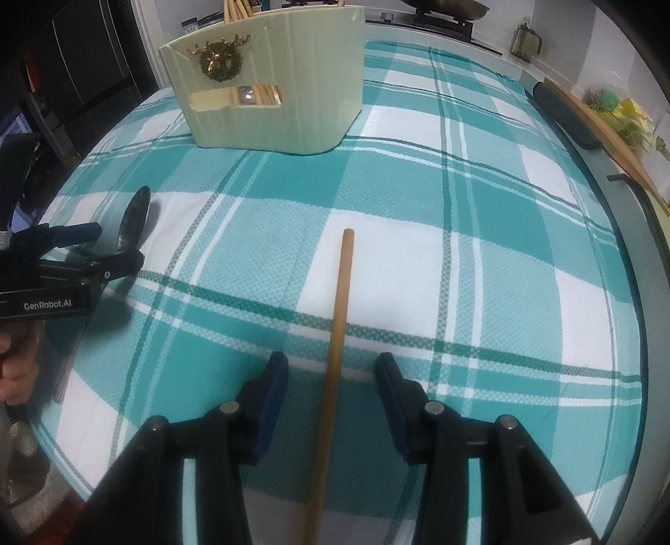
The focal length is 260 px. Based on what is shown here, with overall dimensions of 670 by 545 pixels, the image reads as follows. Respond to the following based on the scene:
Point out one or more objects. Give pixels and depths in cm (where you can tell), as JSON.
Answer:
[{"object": "holder", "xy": [268, 80], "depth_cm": 13.1}, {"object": "cloth-covered table", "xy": [461, 189], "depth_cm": 17.4}, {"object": "wooden chopstick", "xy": [337, 336], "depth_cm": 13.1}, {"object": "cutting board", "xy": [599, 122]}, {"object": "spoon", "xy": [134, 220], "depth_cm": 15.7}]

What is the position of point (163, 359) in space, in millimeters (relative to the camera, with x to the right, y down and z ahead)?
(-99, 42, 125)

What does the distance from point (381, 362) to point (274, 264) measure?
0.270 feet

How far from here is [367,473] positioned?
0.101 meters

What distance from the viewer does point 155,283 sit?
0.477 feet

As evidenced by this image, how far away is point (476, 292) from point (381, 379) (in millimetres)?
81

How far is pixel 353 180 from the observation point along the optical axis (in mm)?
177

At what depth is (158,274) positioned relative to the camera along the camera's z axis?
0.148 metres

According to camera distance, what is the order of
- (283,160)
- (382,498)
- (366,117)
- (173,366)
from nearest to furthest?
(382,498) < (173,366) < (283,160) < (366,117)

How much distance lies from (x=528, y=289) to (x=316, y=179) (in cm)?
17.1

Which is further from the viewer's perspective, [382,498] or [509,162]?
[509,162]

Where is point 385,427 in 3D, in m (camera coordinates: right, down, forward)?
(0.027, 0.067, 0.111)

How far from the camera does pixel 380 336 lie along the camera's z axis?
0.130 metres

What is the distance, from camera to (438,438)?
2.46 inches

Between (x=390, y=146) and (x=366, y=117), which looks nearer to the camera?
(x=390, y=146)

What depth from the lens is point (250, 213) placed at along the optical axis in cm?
16.7

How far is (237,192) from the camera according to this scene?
17.7 centimetres

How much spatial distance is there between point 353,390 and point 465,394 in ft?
0.198
